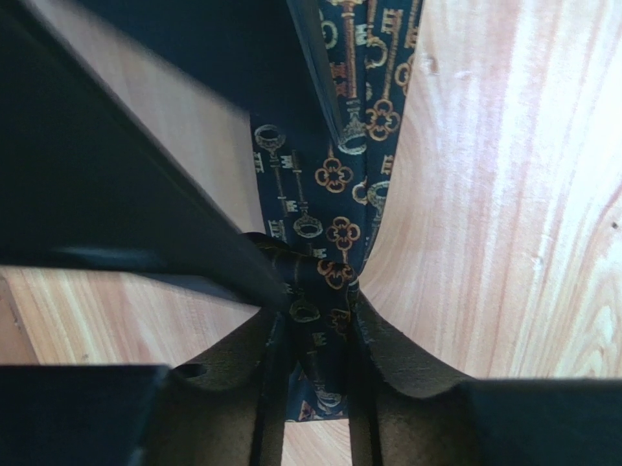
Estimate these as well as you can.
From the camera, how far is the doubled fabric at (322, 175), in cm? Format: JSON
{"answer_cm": 12.1}
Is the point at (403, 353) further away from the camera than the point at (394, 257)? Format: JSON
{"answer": false}
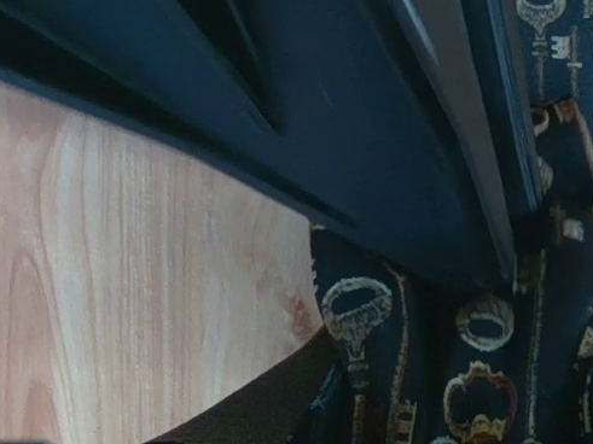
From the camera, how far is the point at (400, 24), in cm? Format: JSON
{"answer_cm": 7.0}
